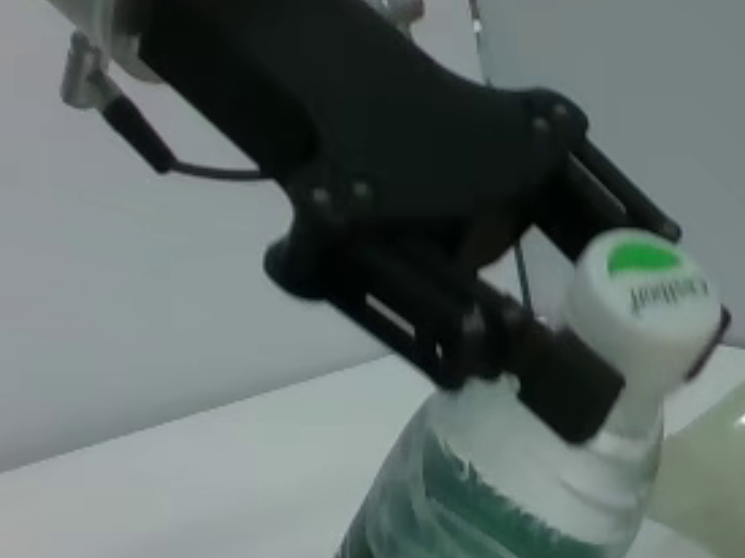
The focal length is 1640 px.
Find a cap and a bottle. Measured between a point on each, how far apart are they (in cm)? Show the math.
Cap: pixel (640, 302), depth ≈ 34.8 cm
Bottle: pixel (491, 532), depth ≈ 36.9 cm
Gap across the image ≈ 6.1 cm
Depth gap = 36.9 − 34.8 = 2.1 cm
Straight-line distance = √(gap across the image² + depth gap²) = √(6.1² + 2.1²) = 6.5 cm
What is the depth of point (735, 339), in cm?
85.5
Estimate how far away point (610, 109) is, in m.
0.892
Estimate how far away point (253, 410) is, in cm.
89.7
